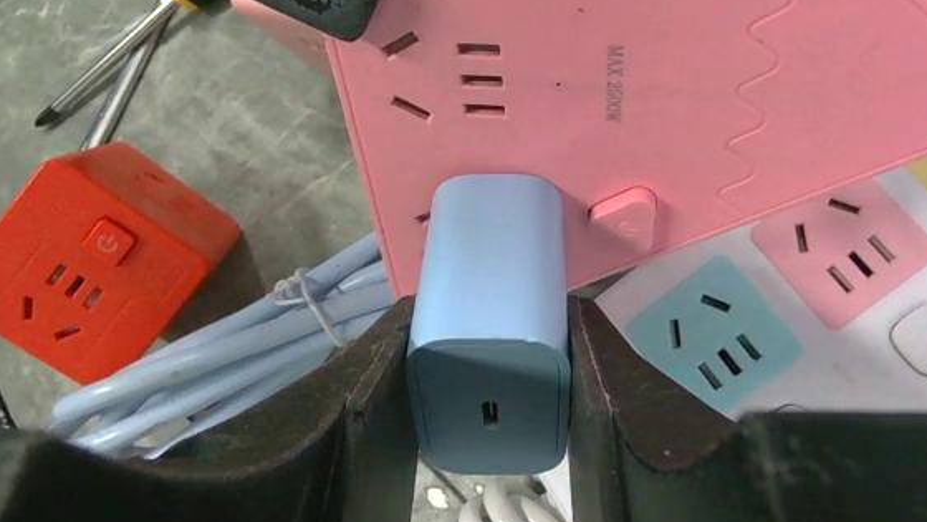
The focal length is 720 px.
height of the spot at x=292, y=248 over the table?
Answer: 0.0 in.
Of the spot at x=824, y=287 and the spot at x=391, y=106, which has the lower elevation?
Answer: The spot at x=824, y=287.
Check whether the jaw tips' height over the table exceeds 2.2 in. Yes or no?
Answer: Yes.
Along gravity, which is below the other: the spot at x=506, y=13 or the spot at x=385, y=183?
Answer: The spot at x=385, y=183.
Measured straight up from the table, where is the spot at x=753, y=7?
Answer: 4.9 in.
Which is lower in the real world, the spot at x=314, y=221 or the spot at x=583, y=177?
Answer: The spot at x=314, y=221.
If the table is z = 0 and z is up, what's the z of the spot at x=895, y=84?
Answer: 4.3 in.
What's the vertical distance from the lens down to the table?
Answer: 9.0 in.
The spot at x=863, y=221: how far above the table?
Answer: 1.2 in.
